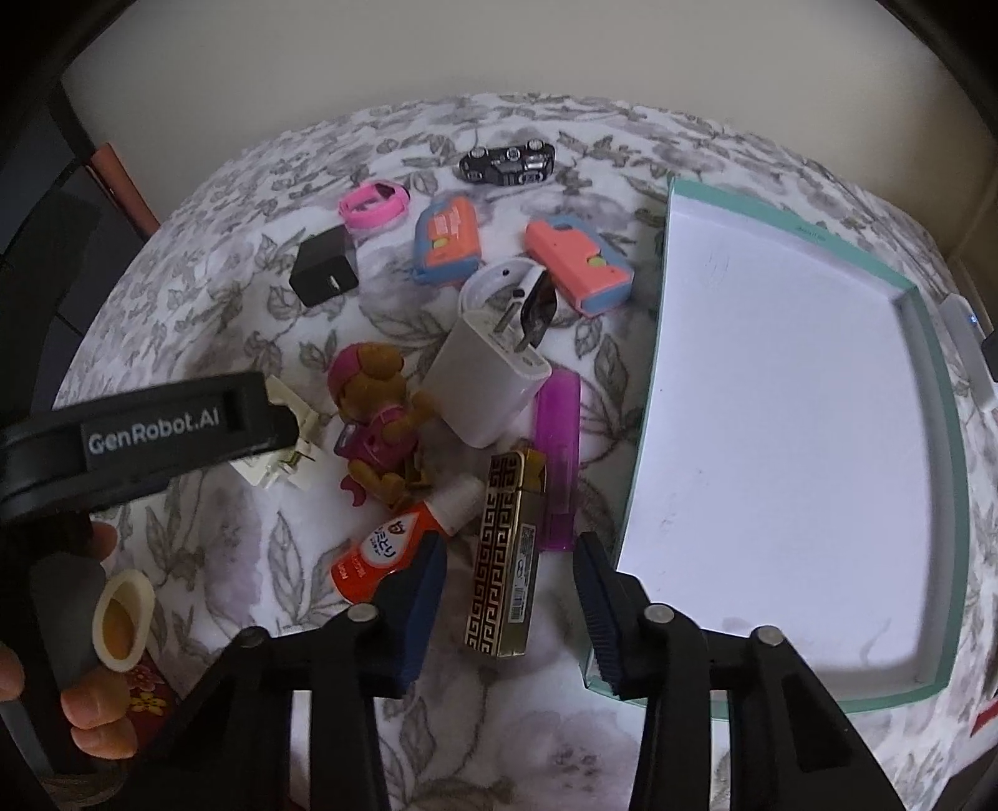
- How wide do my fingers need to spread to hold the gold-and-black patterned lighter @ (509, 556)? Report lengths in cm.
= 2.4
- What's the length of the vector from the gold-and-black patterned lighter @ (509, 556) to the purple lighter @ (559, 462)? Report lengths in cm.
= 4.7
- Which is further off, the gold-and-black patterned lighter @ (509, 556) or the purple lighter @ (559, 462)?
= purple lighter
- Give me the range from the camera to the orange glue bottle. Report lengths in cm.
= 14.4
